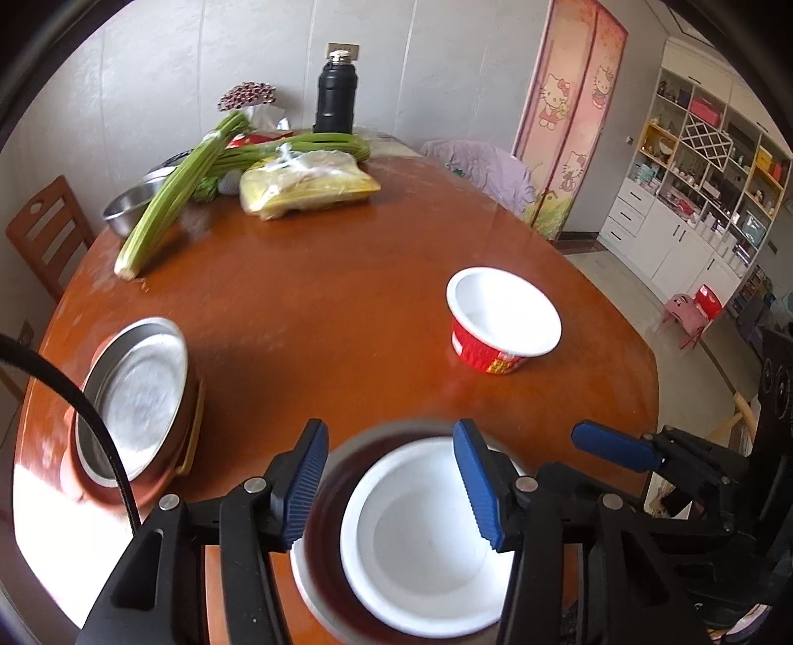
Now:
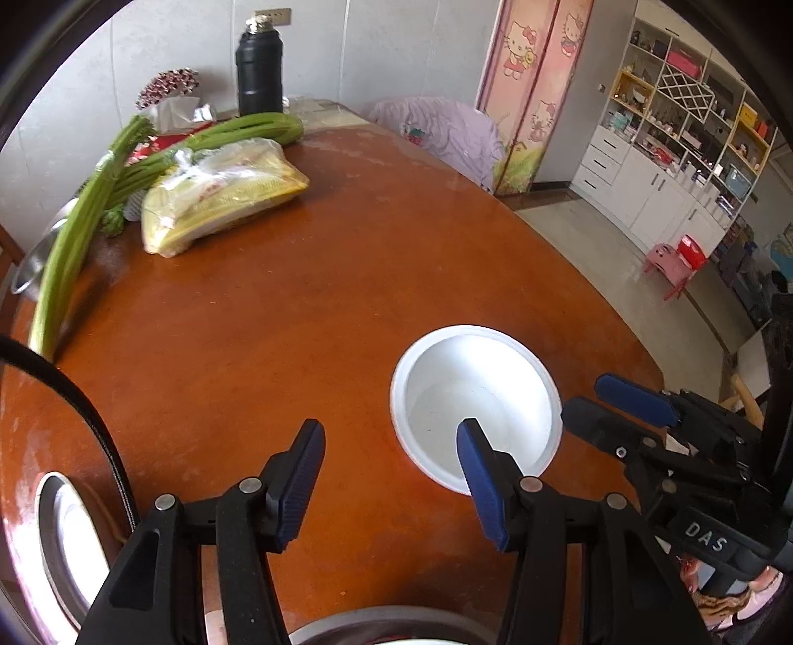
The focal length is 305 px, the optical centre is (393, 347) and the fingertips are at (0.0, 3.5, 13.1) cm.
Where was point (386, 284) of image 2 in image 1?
[434, 268]
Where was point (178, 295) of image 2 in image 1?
[266, 248]
